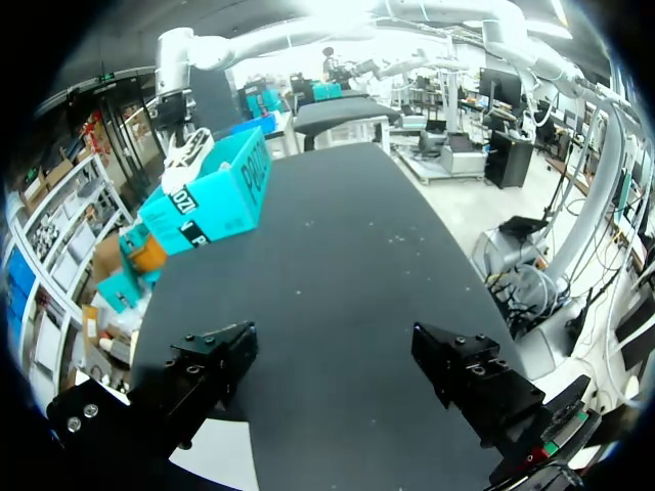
Q1. Where along the depth axis is the spot at column 287, row 229, counting from the camera? Round it.
A1. 18 inches

Q2. Which of the two, the spot at column 419, row 104 or the lifted shoe at column 187, row 154, is further from the camera?
A2. The spot at column 419, row 104

Q3. How far apart are the shoebox at column 211, row 201 and the lifted shoe at column 187, row 154 in real space, point to point? Round it.
A3. 7 inches

Q4. Find out if the shoebox at column 211, row 201 is farther than 7 inches from the camera
Write 1 for yes and 0 for no.
A4. 1

Q5. Work out how far the spot at column 213, row 284 is from the camera's viewpoint. Round it.
A5. 15 inches

Q6. Say the depth of the spot at column 446, row 143. Round it.
A6. 67 inches

Q7. Compare the depth of the spot at column 222, row 417 and the spot at column 444, row 125; which is closer to the camera?
A7. The spot at column 222, row 417

Q8. what is distance of the spot at column 261, row 318 to the camera
Round it.
A8. 12 inches

